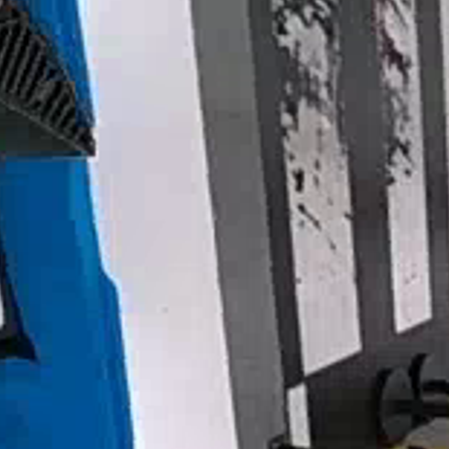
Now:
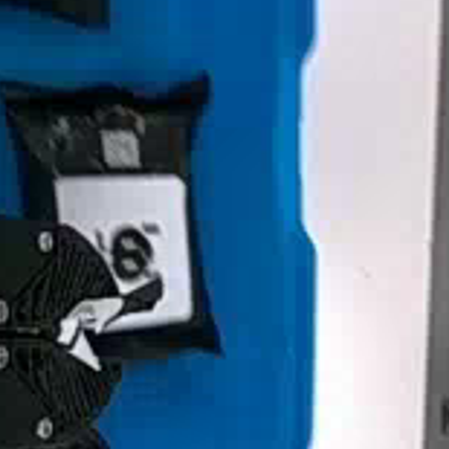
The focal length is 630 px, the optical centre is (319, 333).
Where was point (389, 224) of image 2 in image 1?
[180, 267]
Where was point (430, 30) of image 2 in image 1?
[192, 108]
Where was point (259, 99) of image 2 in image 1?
[52, 170]
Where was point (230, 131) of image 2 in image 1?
[30, 197]
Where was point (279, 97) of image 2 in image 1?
[69, 167]
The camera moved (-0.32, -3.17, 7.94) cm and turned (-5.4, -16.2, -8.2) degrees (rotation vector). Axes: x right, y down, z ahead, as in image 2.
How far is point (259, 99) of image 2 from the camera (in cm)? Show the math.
Match in image 1: (52, 170)
Lens distortion: small
Without the rotation = (52, 170) rotated by (5.4, 16.2, 8.2) degrees = (267, 96)
Parallax in x = 267 - 259 = 8 px, too small to triangulate
Depth by eye ≈ 28.1 cm
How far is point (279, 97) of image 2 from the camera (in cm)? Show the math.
Match in image 1: (69, 167)
Lens distortion: small
Without the rotation = (69, 167) rotated by (5.4, 16.2, 8.2) degrees = (283, 93)
Parallax in x = 283 - 279 = 4 px, too small to triangulate
Depth by eye ≈ 27.4 cm
